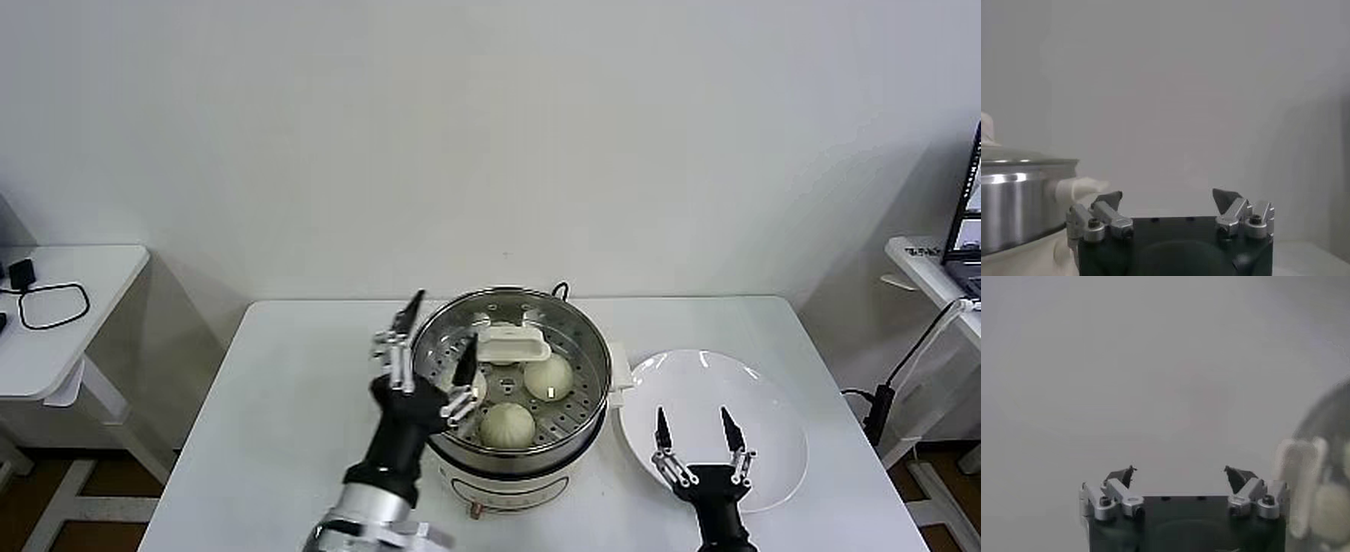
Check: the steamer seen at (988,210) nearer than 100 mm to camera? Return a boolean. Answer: False
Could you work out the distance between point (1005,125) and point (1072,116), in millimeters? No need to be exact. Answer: 167
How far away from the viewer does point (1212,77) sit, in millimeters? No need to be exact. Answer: 645
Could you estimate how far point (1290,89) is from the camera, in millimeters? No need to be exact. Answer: 641
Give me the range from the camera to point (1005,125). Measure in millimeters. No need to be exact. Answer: 610
